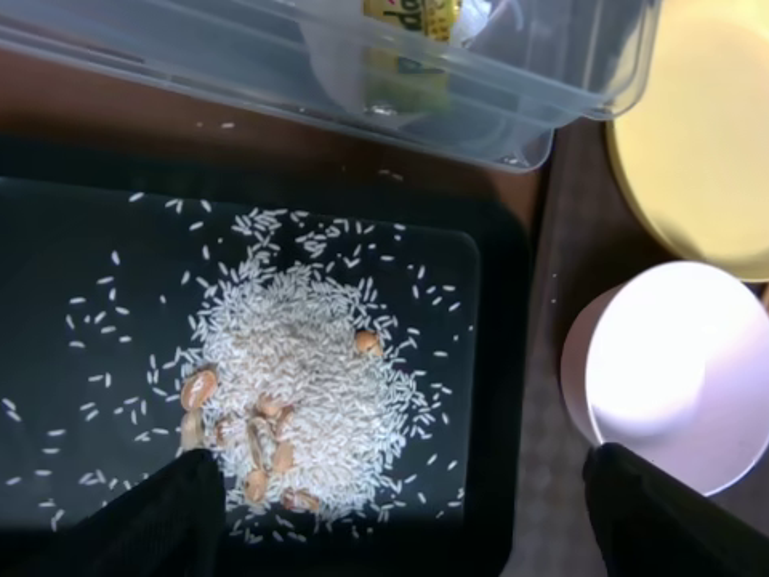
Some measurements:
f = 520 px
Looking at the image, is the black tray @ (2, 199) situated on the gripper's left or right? Left
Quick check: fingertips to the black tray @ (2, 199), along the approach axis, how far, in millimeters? 159 millimeters
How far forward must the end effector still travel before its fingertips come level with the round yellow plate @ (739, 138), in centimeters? 27.3 centimeters
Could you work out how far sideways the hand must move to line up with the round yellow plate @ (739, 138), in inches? Right by 8.7 inches
